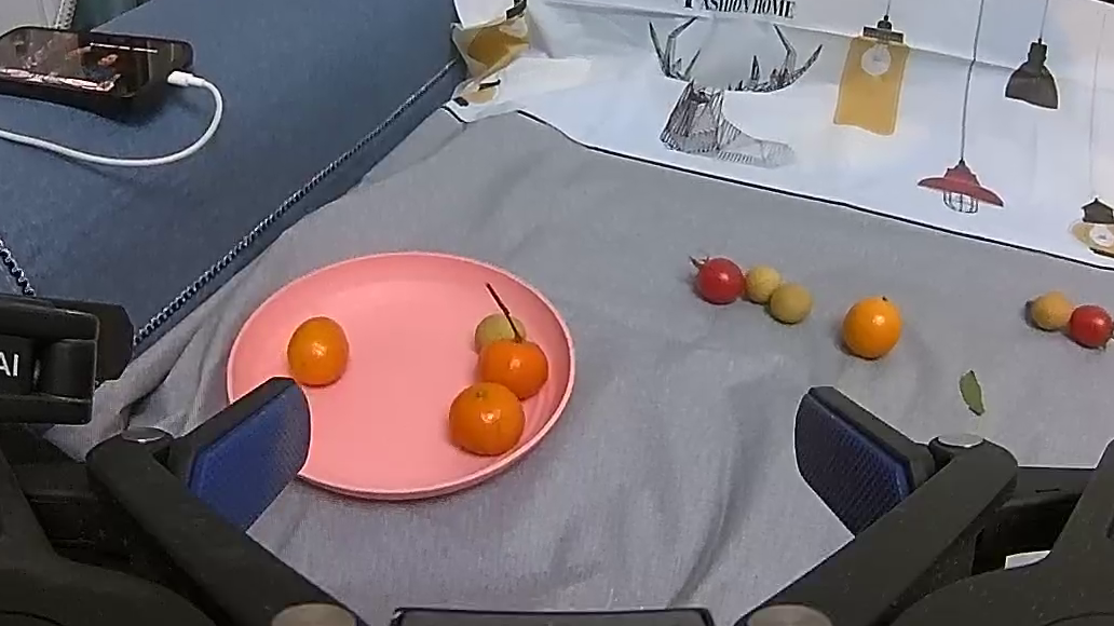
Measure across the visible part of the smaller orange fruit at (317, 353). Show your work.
Real size ≈ 3.9 cm
Edges: (317, 317), (317, 385)
Apparent size = 385 - 317 = 68 px
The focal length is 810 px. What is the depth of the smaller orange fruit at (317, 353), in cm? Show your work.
Distance from the camera = focal length · real size / apparent size = 810 · 3.9 / 68 = 46.5 cm
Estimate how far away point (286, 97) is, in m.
0.546
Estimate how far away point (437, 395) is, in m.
0.447
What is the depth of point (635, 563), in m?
0.360
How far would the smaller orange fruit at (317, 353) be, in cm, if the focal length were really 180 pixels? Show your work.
Distance from the camera = focal length · real size / apparent size = 180 · 3.9 / 68 = 10.3 cm
